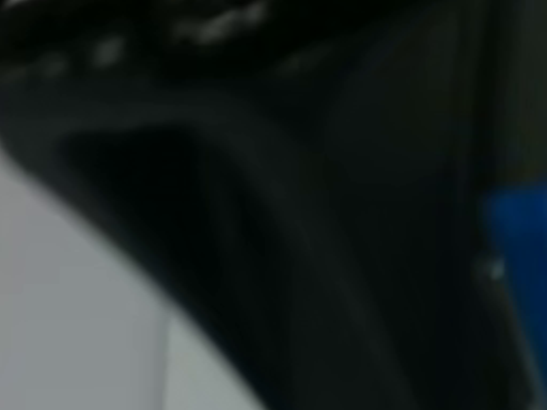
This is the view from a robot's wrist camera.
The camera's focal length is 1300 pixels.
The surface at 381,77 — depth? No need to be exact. 4 in
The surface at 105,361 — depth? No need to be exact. 22 in
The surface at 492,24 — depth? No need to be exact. 4 in
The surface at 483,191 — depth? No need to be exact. 5 in
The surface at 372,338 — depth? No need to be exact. 5 in
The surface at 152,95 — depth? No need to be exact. 4 in
